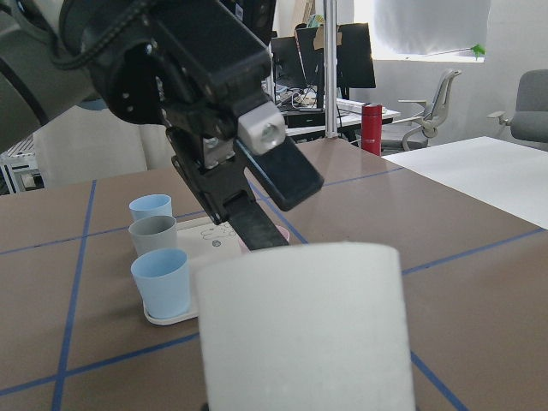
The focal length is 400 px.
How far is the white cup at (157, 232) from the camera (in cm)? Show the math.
True size ~ 6.8 cm
Edge pixels: (132, 238), (175, 229)
Size in pixels = sqrt((175 - 132)**2 + (238 - 229)**2) = 44 px
Distance = focal length * true size / size in pixels = 400 * 6.8 / 44 = 61.8 cm
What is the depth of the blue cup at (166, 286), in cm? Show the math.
True size ~ 9.6 cm
Edge pixels: (154, 250), (176, 315)
Size in pixels = sqrt((176 - 154)**2 + (315 - 250)**2) = 69 px
Distance = focal length * true size / size in pixels = 400 * 9.6 / 69 = 55.7 cm
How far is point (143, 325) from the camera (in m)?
0.555
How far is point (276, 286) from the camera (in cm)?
11.3
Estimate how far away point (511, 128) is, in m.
2.498
